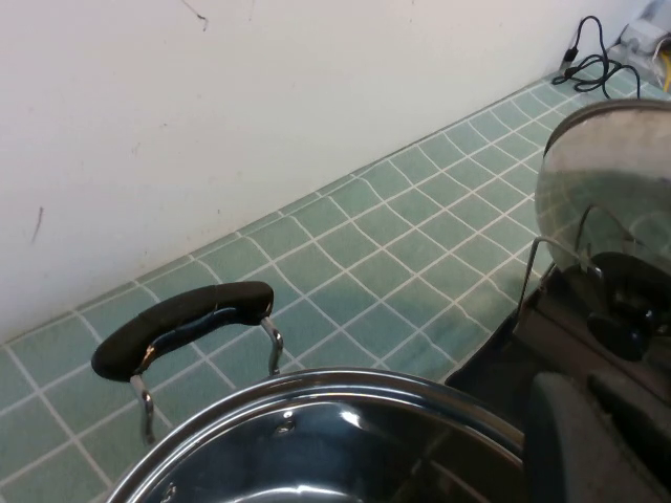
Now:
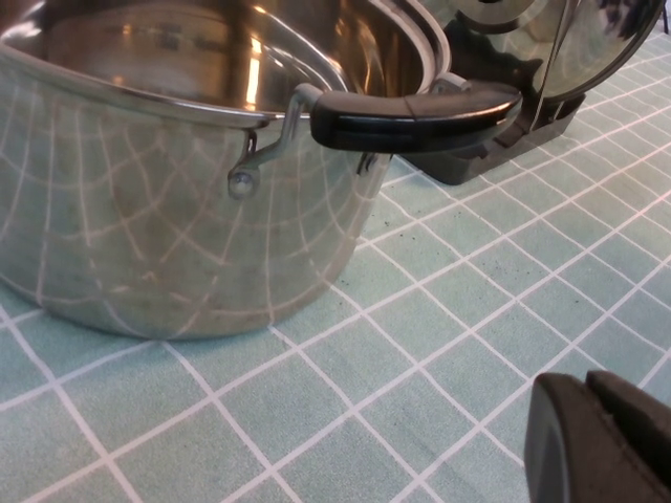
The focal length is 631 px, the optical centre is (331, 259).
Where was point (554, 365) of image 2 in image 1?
out of view
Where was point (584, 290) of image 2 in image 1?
out of view
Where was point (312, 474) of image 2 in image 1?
out of view
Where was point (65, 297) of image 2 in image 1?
out of view
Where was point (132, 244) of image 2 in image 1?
out of view
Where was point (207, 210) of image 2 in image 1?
out of view
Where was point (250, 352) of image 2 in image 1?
out of view
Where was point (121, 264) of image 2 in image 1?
out of view
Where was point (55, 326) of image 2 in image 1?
out of view
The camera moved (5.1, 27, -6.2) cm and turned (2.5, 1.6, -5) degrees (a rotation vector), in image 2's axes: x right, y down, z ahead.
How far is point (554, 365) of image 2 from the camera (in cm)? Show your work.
Match in image 1: out of view, so can't triangulate
Estimated depth: about 37.2 cm
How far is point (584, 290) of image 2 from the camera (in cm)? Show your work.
Match in image 1: out of view, so can't triangulate
Estimated depth: about 43.9 cm
